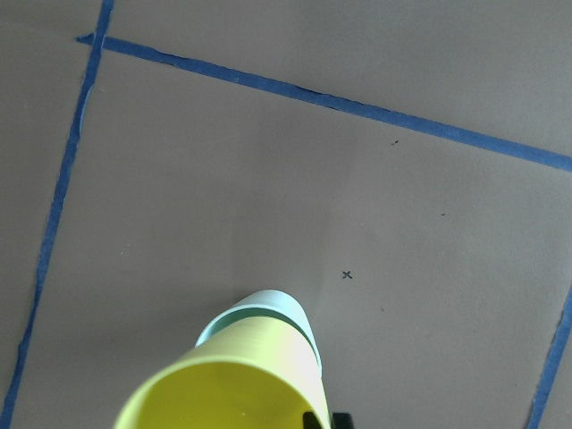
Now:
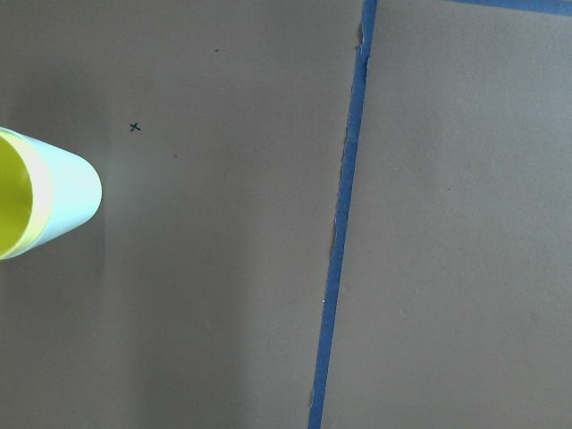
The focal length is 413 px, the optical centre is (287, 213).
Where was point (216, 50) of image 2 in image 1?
[442, 214]
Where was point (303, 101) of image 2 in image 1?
[522, 278]
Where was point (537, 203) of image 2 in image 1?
out of view
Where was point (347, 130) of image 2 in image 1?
[562, 313]
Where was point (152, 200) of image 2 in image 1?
[351, 349]
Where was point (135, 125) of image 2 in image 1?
[347, 273]
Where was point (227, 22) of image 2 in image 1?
[459, 190]
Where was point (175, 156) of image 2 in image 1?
[382, 310]
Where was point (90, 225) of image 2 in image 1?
hidden
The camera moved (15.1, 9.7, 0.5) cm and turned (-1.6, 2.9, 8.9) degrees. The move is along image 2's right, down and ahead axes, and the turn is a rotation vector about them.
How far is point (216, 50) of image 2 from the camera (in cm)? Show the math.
Match in image 1: (442, 214)
Lens distortion: small
With the camera's turn undone = (442, 214) rotated by (1.6, -2.9, -8.9) degrees = (416, 181)
Disparity in x = 416 − 216 = 200 px
Pixels from centre = 416 − 287 = 129 px
Depth = (focal length × move right − pixels from centre × move ahead) / disparity = (413 × 15.1 − 129 × 0.5) / 200 = (6236.3 − 64.5) / 200 = 6171.8 / 200 = 30.9 cm
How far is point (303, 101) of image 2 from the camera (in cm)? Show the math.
Match in image 1: (522, 278)
Lens distortion: small
With the camera's turn undone = (522, 278) rotated by (1.6, -2.9, -8.9) degrees = (501, 230)
Disparity in x = 501 − 303 = 198 px
Pixels from centre = 501 − 287 = 214 px
Depth = (focal length × move right − pixels from centre × move ahead) / disparity = (413 × 15.1 − 214 × 0.5) / 198 = (6236.3 − 107) / 198 = 6129.3 / 198 = 31.0 cm
